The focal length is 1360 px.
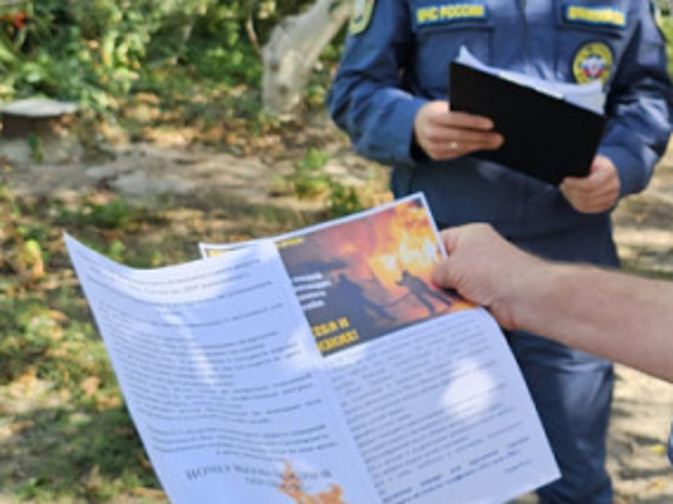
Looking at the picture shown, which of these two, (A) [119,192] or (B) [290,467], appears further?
(A) [119,192]

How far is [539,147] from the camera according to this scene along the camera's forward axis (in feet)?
9.65

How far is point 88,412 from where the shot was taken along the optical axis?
5.11 m

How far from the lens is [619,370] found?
5.46 meters

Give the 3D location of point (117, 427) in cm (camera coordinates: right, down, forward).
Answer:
(-75, 61, 495)

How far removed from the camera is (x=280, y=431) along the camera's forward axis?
1.80 metres

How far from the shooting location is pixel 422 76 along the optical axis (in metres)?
3.44

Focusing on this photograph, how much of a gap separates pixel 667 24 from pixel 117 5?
17.7 feet

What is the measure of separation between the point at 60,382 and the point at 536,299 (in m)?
3.57

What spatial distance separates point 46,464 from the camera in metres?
4.73

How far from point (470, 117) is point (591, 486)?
101cm

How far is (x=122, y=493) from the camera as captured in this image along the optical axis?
4.51 metres

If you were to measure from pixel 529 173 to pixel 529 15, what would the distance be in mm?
534

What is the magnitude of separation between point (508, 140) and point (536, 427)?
1.04 meters

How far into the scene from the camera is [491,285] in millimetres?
2134

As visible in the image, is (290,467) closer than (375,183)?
Yes

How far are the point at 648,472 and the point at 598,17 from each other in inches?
75.9

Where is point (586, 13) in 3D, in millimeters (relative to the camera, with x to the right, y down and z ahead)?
(623, -601, 3357)

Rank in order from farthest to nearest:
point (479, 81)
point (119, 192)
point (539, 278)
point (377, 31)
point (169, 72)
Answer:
1. point (169, 72)
2. point (119, 192)
3. point (377, 31)
4. point (479, 81)
5. point (539, 278)

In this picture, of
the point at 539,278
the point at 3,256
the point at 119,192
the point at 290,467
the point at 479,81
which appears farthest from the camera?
the point at 119,192

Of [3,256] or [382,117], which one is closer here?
[382,117]

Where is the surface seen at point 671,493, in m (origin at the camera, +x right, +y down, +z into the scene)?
(1.11, 0.81, 4.46)

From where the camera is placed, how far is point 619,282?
2.00m
